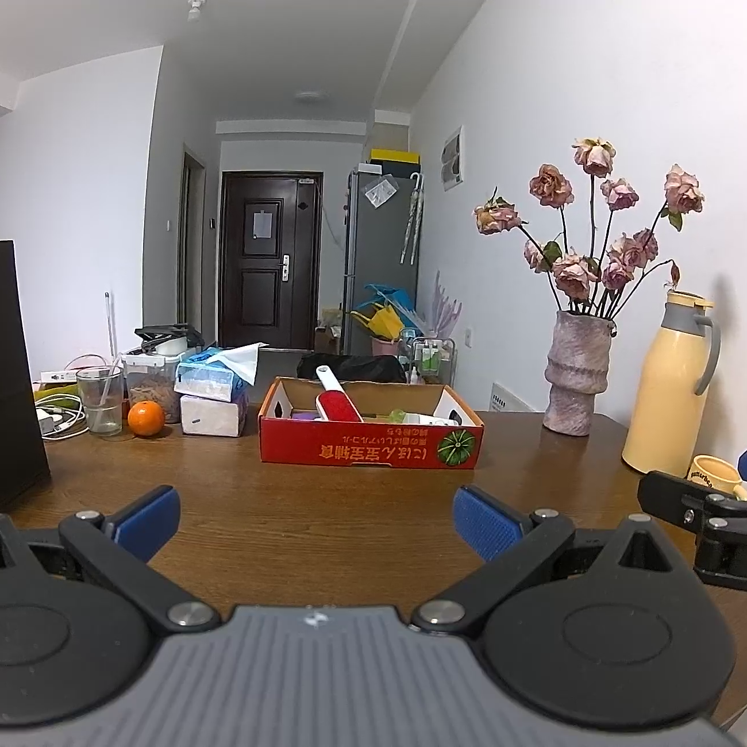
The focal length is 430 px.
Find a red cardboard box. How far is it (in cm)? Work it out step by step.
Pixel: (286, 442)
Edges: (259, 419), (483, 430)
Size in the image = √((483 − 259)² + (430 − 419)²) = 224 px
Actual size ≈ 32.4 cm
Depth = focal length × actual size / size in the image = 430 × 32.4 / 224 = 62.2 cm
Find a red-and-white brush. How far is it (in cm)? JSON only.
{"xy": [334, 405], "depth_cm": 70.0}
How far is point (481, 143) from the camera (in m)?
1.791
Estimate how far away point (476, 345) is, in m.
1.985
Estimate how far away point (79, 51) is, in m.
2.063
